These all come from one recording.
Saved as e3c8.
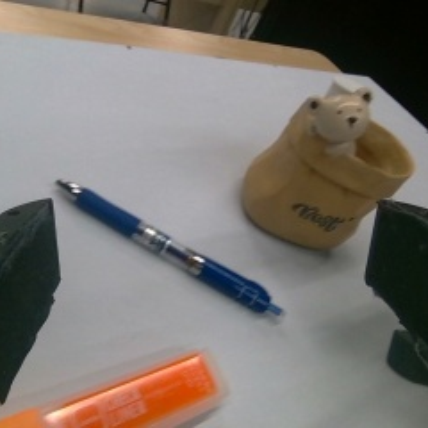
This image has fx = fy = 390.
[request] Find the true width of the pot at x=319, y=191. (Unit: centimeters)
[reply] 7.3
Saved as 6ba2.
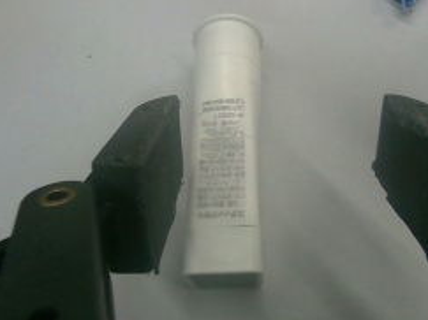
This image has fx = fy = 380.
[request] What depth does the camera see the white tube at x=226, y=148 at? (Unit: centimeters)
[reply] 11.3
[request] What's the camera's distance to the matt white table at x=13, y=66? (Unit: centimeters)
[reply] 16.1
